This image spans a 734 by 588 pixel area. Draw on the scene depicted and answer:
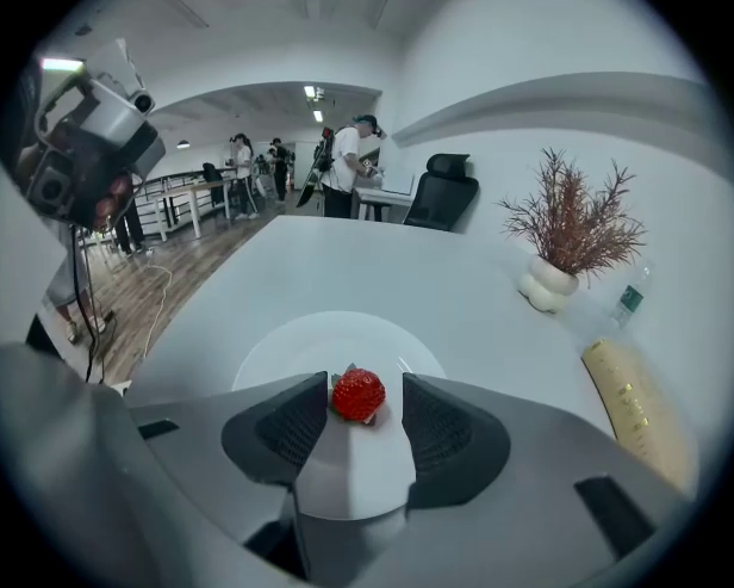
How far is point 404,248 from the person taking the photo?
0.384 meters

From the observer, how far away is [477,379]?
0.140 metres

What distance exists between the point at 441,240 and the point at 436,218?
2.402 feet

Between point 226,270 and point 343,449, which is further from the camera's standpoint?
point 226,270

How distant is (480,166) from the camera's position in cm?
83.5

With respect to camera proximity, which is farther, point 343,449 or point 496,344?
point 496,344

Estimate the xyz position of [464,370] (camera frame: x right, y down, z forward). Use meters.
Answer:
(0.090, 0.071, 0.149)

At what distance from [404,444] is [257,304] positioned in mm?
189

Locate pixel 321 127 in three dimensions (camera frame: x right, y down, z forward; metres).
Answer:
(-1.037, -3.808, 3.130)

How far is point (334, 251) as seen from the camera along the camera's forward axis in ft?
1.066

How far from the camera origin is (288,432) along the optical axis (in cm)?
7.1

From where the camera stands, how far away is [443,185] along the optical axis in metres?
1.050

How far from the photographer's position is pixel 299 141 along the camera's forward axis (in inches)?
129.11

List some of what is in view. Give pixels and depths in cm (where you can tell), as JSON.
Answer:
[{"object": "white plate", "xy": [328, 340], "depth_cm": 15.1}, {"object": "red strawberry", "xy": [358, 395], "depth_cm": 11.1}, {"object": "white vase", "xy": [551, 282]}]

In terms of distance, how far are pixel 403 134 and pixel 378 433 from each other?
8.258ft

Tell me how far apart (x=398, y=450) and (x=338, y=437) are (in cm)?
3.6

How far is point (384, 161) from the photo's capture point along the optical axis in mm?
2299
